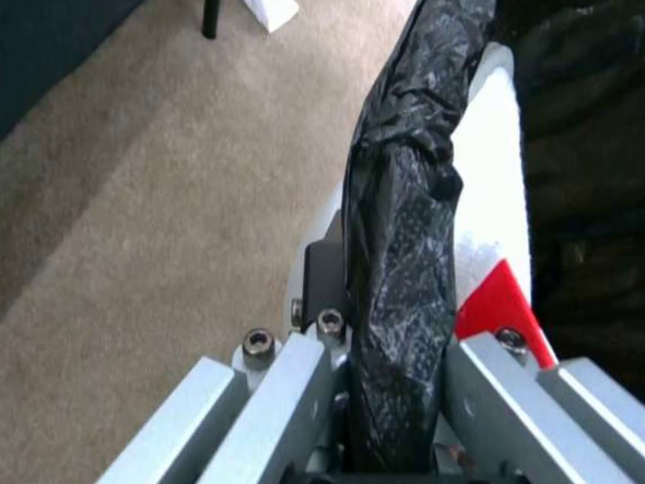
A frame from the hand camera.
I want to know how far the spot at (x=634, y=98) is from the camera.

approximately 16.9 cm

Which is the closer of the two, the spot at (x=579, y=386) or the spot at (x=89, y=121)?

the spot at (x=579, y=386)

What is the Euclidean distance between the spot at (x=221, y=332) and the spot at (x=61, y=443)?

approximately 18.0 cm

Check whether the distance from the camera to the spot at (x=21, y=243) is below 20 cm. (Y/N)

N

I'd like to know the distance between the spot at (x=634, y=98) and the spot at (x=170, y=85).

approximately 56.2 cm

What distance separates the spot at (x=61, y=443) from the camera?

approximately 37.0 cm

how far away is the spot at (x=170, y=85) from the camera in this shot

approximately 56.1 cm

